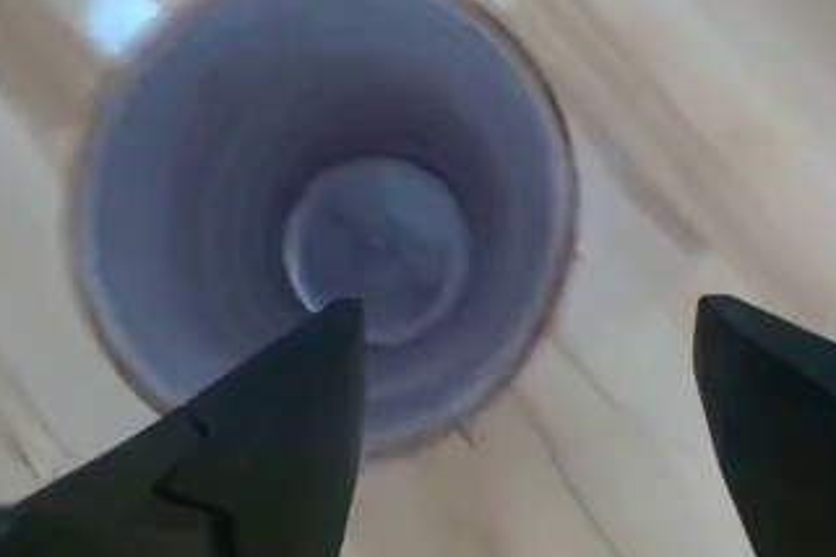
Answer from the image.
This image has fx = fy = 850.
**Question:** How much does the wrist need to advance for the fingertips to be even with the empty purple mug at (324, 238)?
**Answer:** approx. 121 mm

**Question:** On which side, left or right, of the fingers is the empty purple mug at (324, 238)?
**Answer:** left

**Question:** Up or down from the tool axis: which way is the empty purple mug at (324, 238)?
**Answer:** down

